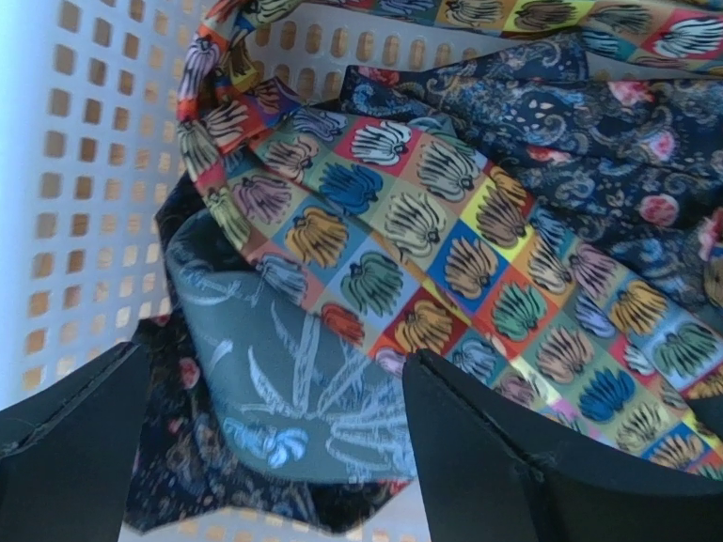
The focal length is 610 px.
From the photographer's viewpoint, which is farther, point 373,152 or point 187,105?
point 373,152

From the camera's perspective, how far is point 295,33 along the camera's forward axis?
0.728 ft

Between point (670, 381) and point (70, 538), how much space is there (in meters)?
0.186

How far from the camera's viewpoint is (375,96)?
0.671 feet

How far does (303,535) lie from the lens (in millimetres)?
235

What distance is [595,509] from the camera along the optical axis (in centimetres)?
6.2

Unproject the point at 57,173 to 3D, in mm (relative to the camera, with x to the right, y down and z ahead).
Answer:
(-76, -25, 144)

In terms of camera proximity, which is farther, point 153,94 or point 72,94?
point 153,94

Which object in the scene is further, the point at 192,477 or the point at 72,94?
the point at 192,477

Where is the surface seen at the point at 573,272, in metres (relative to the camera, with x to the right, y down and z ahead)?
(0.067, 0.001, 0.206)

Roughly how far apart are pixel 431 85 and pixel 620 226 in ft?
0.272

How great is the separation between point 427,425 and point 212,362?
0.084 m

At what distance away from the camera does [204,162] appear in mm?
178

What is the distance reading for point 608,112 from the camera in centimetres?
21.2

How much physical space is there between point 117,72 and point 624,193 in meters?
0.174

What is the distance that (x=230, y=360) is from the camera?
18.4 centimetres

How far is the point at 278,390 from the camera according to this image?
0.609 ft

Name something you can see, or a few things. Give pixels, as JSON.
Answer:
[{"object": "blue-grey tie", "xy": [302, 393]}, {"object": "multicoloured patterned tie", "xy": [472, 266]}, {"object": "dark blue floral tie", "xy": [612, 137]}]
